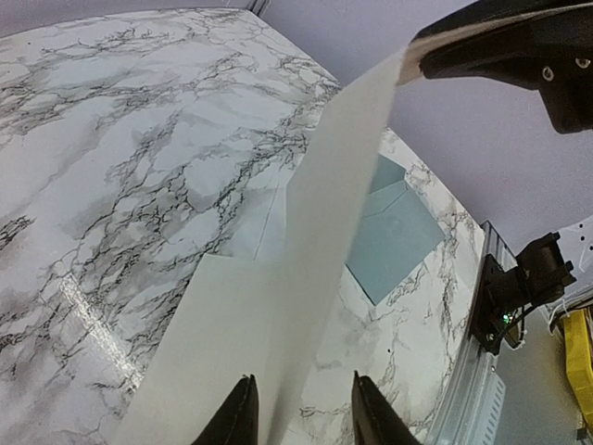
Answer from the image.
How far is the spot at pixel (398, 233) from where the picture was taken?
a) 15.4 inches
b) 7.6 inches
a

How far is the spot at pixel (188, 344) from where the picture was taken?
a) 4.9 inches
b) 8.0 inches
b

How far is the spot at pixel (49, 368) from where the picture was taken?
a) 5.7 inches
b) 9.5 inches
a

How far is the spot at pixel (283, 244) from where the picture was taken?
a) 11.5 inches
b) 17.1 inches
a

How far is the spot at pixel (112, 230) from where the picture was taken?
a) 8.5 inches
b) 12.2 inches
a

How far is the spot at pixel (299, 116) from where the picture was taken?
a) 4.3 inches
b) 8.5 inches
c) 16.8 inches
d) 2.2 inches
c

